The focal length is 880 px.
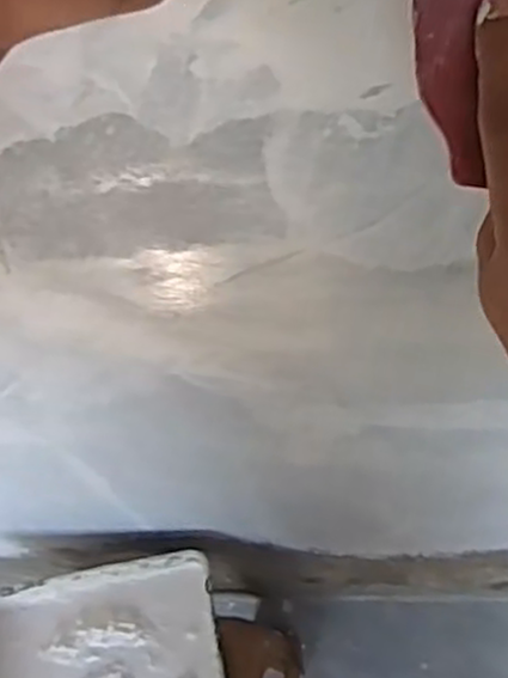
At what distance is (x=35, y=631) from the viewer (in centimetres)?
102.7

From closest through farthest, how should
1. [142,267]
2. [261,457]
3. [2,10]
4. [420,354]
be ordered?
[2,10] → [142,267] → [420,354] → [261,457]

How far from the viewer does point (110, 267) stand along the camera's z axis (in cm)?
49.5

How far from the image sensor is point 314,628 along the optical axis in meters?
1.423

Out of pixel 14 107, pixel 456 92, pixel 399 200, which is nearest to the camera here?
pixel 456 92

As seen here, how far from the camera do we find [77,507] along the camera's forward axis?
99.6 cm

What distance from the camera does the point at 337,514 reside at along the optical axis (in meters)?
0.943

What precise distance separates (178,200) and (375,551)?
2.536 feet

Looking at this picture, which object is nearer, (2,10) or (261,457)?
(2,10)

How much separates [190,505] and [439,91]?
2.405ft

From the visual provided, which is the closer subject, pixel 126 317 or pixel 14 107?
pixel 14 107

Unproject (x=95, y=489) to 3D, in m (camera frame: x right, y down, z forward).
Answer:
(-0.166, 0.158, 0.927)

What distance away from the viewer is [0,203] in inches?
17.43

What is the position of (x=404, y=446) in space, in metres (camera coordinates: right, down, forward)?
(0.129, 0.092, 0.742)

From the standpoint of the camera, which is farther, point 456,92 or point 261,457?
point 261,457

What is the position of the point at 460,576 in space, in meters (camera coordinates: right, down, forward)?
(0.302, 0.348, 1.247)

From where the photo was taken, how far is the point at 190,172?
414 mm

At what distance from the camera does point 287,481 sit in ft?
2.736

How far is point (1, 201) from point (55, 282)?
80mm

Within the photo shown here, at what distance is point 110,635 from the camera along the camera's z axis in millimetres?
1023

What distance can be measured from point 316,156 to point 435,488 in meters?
0.526

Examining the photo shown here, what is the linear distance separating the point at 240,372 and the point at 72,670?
0.587 metres

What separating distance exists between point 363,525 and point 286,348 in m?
0.478
